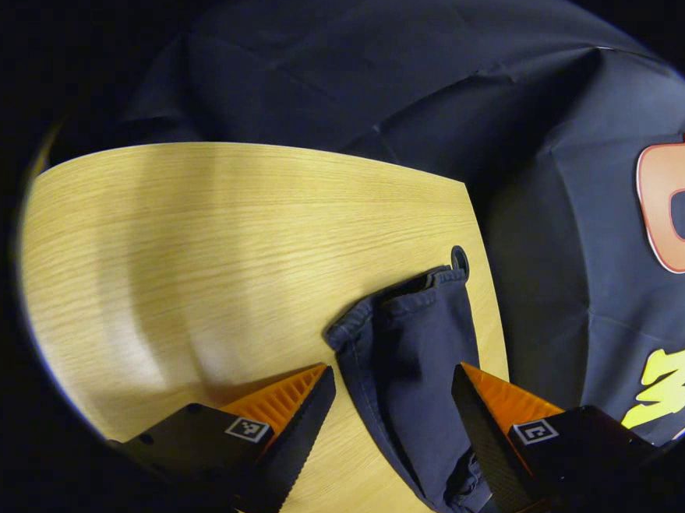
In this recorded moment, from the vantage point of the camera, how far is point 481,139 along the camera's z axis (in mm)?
368

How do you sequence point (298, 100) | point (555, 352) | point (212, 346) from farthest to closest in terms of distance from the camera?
1. point (298, 100)
2. point (555, 352)
3. point (212, 346)

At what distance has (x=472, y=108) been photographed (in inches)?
13.78

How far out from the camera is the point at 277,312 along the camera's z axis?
0.455 feet

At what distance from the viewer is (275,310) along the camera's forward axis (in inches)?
5.47

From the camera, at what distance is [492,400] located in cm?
7.9

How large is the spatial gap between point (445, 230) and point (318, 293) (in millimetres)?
213

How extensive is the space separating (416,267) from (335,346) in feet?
0.423

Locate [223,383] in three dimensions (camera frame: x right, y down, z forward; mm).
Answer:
(-68, 73, 106)

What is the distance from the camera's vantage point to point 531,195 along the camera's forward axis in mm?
317

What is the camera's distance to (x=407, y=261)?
22.9 centimetres

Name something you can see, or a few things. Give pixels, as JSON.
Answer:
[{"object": "cuffs", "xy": [402, 295]}]

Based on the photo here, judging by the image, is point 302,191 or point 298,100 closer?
point 302,191

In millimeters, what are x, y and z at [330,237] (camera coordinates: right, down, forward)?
(-9, -16, 178)

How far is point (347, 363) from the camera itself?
14.8cm

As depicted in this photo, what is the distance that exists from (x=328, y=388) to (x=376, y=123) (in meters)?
0.533

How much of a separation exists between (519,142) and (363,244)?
0.378 metres

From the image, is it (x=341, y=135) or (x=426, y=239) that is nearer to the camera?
(x=426, y=239)
